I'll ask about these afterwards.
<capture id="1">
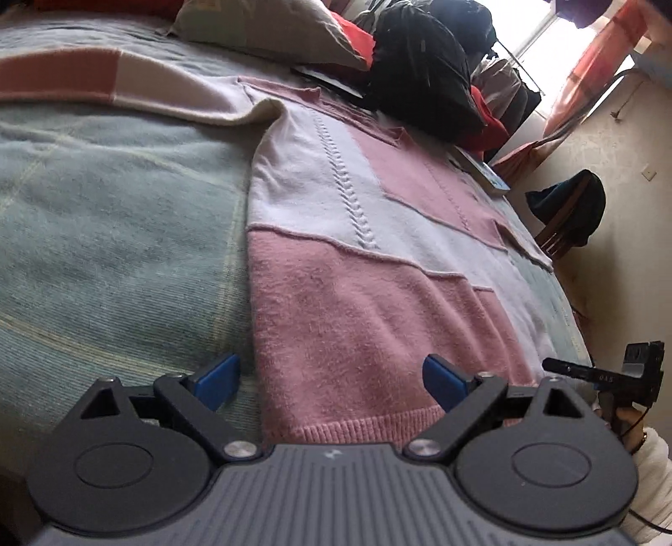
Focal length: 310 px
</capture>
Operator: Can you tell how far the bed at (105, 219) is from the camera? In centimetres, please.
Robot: 14 cm.
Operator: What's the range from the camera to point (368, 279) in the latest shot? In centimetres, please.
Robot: 23 cm.
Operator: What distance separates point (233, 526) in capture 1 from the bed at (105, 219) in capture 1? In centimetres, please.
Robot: 17 cm.
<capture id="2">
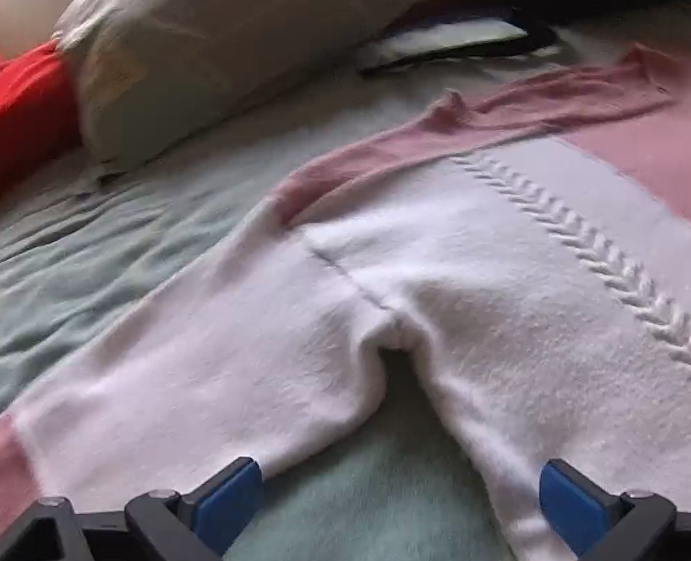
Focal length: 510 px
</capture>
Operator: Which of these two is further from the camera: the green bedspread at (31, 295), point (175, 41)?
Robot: Point (175, 41).
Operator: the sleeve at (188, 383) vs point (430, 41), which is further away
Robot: Point (430, 41).
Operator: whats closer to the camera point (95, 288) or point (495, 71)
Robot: Point (95, 288).
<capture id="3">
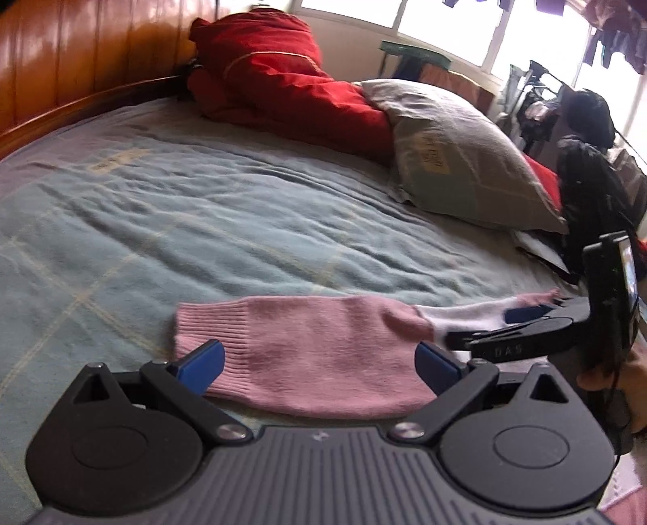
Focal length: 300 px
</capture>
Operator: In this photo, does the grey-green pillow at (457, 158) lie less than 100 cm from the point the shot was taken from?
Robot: Yes.
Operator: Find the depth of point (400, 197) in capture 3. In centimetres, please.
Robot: 53 cm.
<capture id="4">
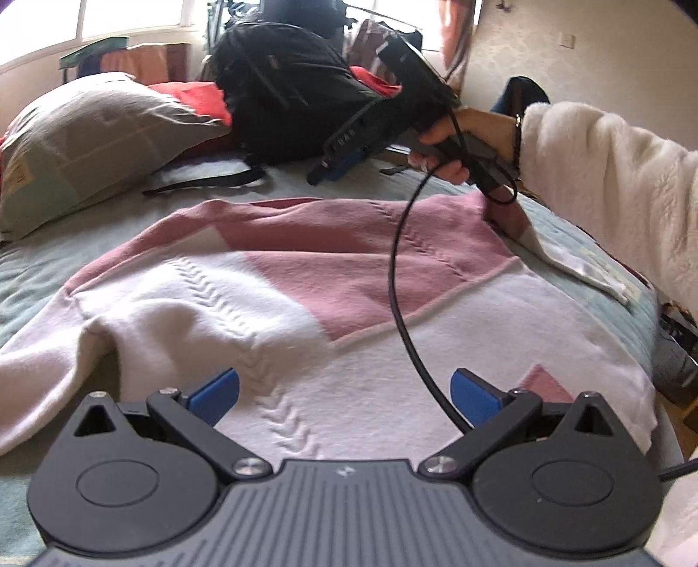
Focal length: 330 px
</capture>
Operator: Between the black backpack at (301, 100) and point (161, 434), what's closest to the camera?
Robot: Point (161, 434).
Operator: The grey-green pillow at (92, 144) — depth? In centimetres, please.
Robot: 37 cm.
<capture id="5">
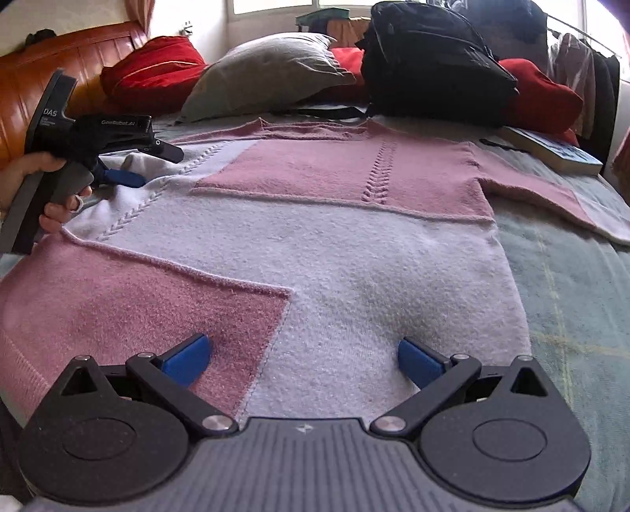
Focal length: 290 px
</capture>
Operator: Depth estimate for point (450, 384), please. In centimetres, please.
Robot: 7 cm.
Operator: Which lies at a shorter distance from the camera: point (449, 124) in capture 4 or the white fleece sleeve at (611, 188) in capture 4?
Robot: The white fleece sleeve at (611, 188) in capture 4.
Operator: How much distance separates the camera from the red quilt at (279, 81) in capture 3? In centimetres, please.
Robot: 58 cm.
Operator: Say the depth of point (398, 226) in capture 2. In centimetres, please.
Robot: 26 cm.
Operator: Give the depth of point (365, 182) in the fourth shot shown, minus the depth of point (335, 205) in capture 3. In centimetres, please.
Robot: 13 cm.
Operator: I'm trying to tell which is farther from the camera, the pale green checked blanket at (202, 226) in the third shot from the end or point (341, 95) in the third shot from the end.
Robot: Point (341, 95) in the third shot from the end.
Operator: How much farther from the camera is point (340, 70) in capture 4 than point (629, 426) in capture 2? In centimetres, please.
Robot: 43 cm.
